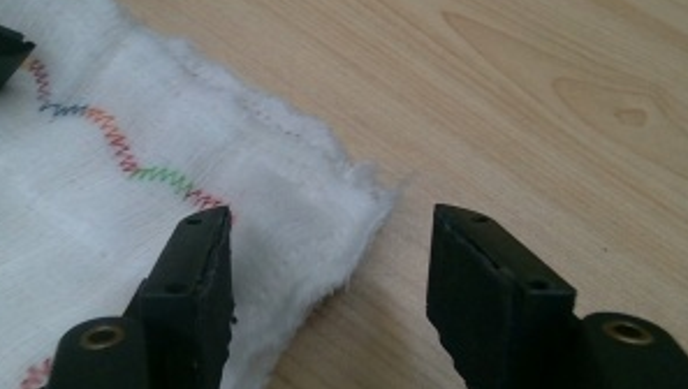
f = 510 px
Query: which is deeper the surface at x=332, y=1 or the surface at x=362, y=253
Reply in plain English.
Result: The surface at x=332, y=1.
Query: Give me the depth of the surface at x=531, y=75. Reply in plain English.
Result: 160 mm, roughly.
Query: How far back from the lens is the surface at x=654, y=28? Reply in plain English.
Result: It's about 173 mm away.
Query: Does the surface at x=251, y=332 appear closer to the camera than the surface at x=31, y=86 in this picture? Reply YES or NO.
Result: YES.
